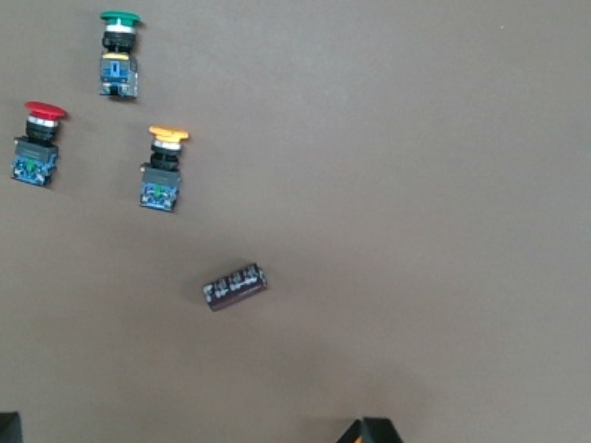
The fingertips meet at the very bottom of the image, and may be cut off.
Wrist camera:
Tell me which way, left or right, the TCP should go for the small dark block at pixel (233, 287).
Right
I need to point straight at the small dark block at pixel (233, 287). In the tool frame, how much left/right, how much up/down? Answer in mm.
13 mm right, 55 mm down
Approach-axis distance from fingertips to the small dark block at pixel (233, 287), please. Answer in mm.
416 mm
